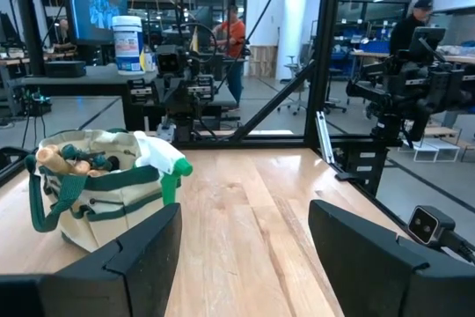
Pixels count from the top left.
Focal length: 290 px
**The wooden handle at <49, 158>: still ahead of the fingertips after they advance 90 mm in the direction they face? Answer in JSON.**
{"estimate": true}

**Lateral offset direction of the wooden handle at <49, 158> relative to the TCP: left or right? Answer in JSON.**
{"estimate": "left"}

